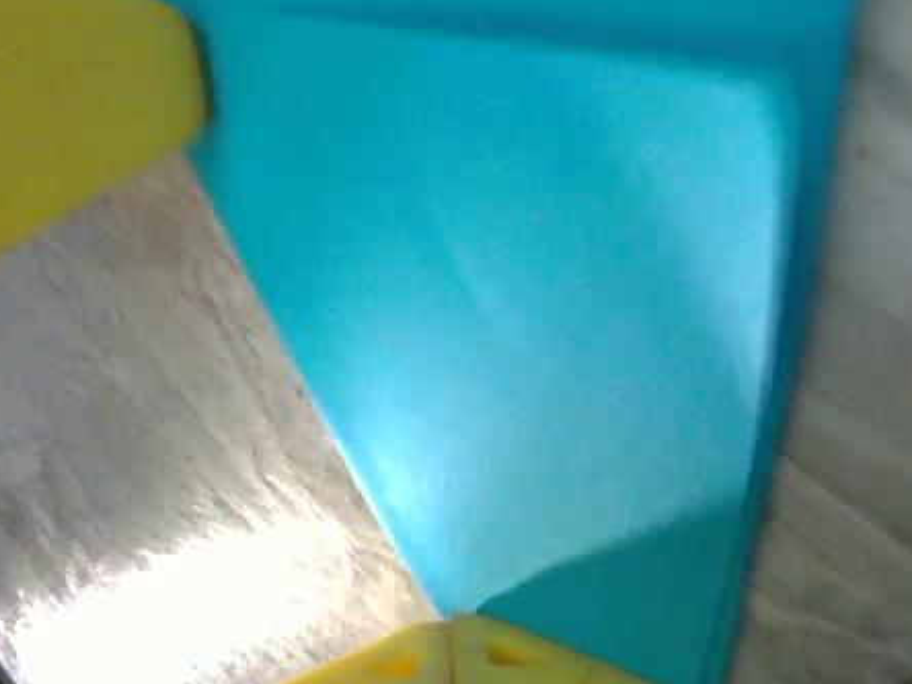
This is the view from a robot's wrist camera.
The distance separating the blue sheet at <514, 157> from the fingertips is 2.3 inches.
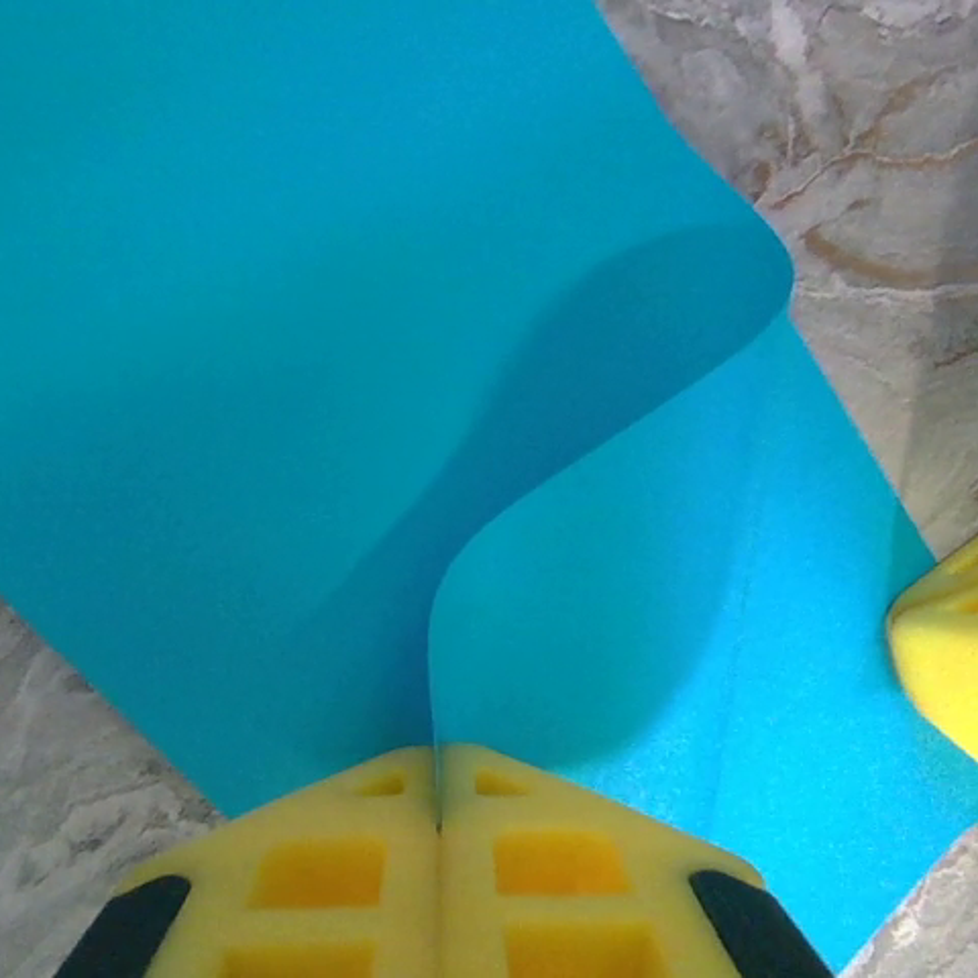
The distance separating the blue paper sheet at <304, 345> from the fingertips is 2.1 inches.
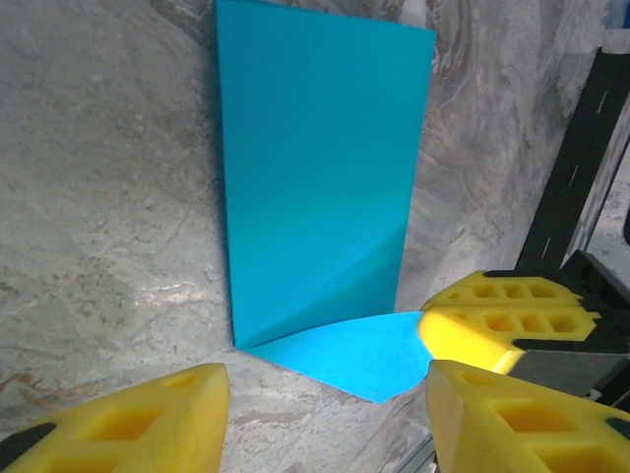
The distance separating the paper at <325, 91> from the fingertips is 3.4 inches.
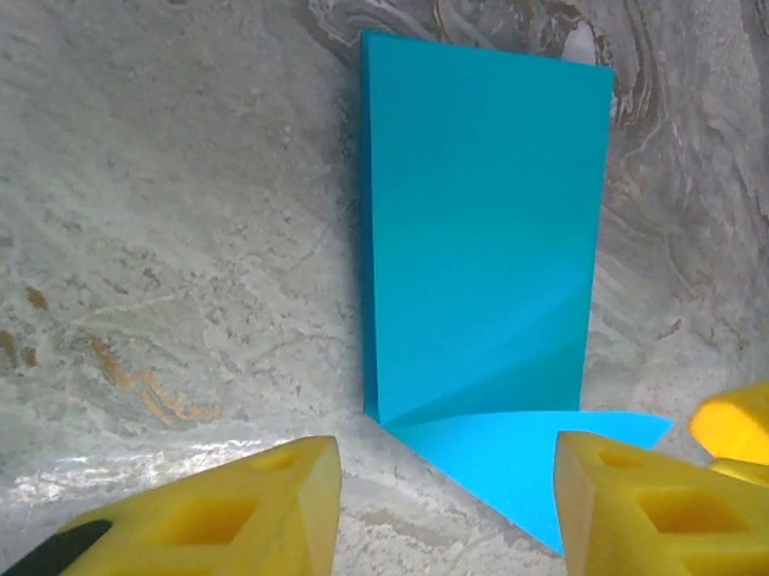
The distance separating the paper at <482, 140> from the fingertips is 3.6 inches.
